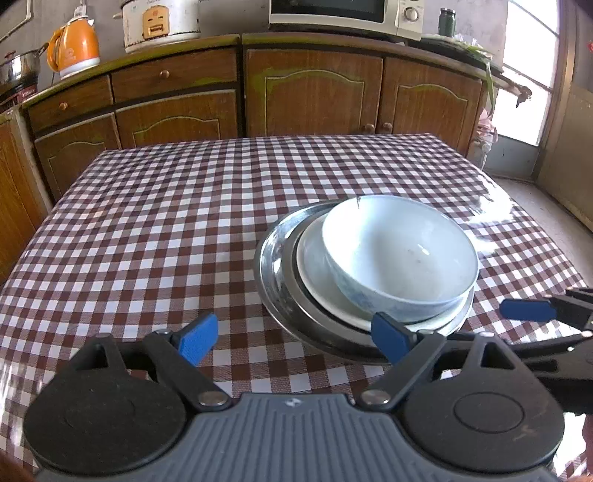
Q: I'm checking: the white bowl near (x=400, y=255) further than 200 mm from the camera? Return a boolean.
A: true
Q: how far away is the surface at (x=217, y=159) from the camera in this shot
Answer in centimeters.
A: 47.6 cm.
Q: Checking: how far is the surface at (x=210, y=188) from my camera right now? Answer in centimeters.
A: 40.1 cm from the camera.
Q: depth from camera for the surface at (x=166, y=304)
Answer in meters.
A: It's about 0.248 m away.
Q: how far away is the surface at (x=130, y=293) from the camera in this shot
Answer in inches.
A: The surface at (x=130, y=293) sits about 9.9 in away.
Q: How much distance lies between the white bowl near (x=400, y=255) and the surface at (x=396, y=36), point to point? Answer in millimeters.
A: Roughly 785 mm in a straight line.
